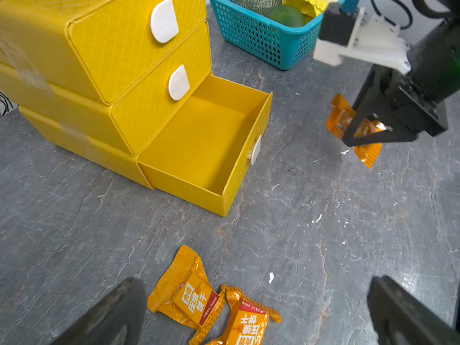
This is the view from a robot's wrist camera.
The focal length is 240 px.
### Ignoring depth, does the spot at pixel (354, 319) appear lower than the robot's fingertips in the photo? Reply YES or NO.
YES

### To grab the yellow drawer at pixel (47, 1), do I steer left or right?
Left

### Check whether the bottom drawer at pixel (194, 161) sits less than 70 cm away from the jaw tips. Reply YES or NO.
YES

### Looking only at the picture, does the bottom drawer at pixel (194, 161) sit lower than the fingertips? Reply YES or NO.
NO

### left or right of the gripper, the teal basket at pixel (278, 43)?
Right

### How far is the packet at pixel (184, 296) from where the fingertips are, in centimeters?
~20 cm

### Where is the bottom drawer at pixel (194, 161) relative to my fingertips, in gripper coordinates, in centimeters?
Left: 9 cm, down: 10 cm, forward: 26 cm

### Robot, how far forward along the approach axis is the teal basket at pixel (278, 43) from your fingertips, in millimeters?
~436 mm

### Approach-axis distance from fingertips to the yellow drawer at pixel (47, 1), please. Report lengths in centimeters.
~16 cm

